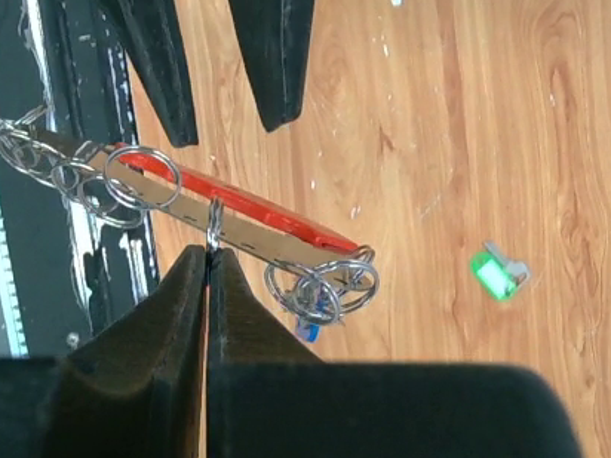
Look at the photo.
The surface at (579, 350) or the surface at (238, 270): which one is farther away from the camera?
the surface at (579, 350)
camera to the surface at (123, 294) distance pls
47.6 cm
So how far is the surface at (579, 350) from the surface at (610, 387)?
4.9 cm
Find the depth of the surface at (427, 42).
48.5 cm
